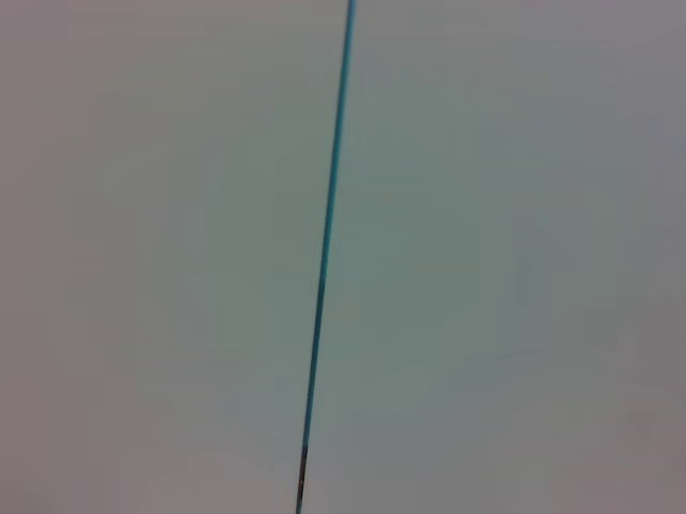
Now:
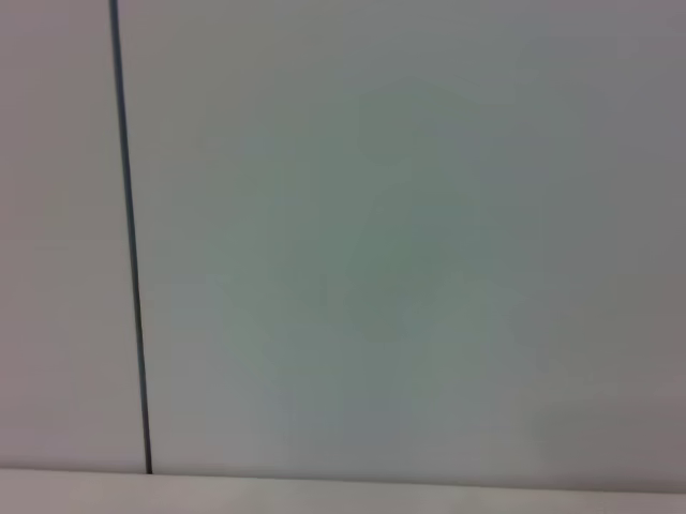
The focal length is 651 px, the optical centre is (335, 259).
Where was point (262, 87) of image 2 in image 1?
[439, 304]
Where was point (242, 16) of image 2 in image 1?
[430, 248]
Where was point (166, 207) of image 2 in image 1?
[343, 397]
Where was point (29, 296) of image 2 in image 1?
[212, 466]
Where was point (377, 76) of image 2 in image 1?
[542, 301]
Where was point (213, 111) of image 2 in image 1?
[395, 321]
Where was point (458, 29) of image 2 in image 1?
[617, 268]
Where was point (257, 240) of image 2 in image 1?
[419, 434]
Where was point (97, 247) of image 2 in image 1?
[277, 428]
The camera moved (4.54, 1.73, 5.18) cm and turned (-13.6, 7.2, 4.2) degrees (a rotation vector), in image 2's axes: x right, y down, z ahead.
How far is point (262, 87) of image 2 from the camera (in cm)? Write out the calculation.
Same point in image 1: (439, 304)
Lens distortion: small
Without the rotation = (439, 304) rotated by (13.6, -7.2, -4.2) degrees = (354, 144)
Parallax in x = 354 - 262 = 92 px
Pixels from centre = 354 - 335 = 19 px
Depth = (focal length * move right - pixels from centre * move ahead) / parallax = (651 * 4.54 - 19 * 5.18) / 92 = (2955.54 - 98.42) / 92 = 2857.12 / 92 = 31.1 cm
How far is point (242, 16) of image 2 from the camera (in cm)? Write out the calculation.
Same point in image 1: (430, 248)
Lens distortion: small
Without the rotation = (430, 248) rotated by (13.6, -7.2, -4.2) degrees = (342, 87)
Parallax in x = 342 - 242 = 100 px
Pixels from centre = 342 - 335 = 7 px
Depth = (focal length * move right - pixels from centre * move ahead) / parallax = (651 * 4.54 - 7 * 5.18) / 100 = (2955.54 - 36.26) / 100 = 2919.28 / 100 = 29.2 cm
